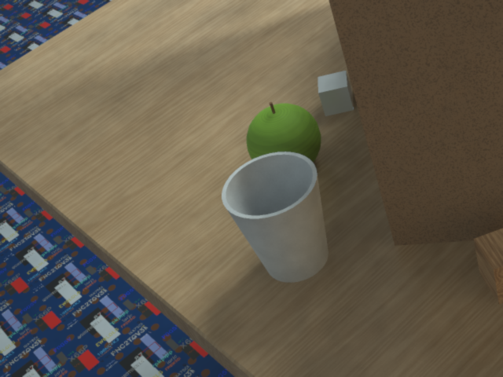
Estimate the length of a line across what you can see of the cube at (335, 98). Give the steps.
True size ≈ 3.6 cm
Opposite edges: (330, 73), (339, 113)
Apparent size = sqrt((339 - 330)^2 + (113 - 73)^2) = 41 px
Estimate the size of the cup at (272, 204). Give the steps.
True size ≈ 9.3 cm
Opposite edges: (265, 154), (283, 281)
Apparent size = sqrt((283 - 265)^2 + (281 - 154)^2) = 128 px
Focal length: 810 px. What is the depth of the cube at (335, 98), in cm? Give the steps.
Depth = focal length * true size / apparent size = 810 * 3.6 / 41 = 71.1 cm
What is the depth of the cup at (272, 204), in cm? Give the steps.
Depth = focal length * true size / apparent size = 810 * 9.3 / 128 = 58.9 cm
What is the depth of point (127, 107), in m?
0.853
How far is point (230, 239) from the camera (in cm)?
64.6
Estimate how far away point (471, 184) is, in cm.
53.5
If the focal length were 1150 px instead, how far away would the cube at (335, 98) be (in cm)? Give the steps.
Depth = focal length * true size / apparent size = 1150 * 3.6 / 41 = 101.0 cm
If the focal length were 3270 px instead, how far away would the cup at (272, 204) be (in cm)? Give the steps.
Depth = focal length * true size / apparent size = 3270 * 9.3 / 128 = 237.6 cm
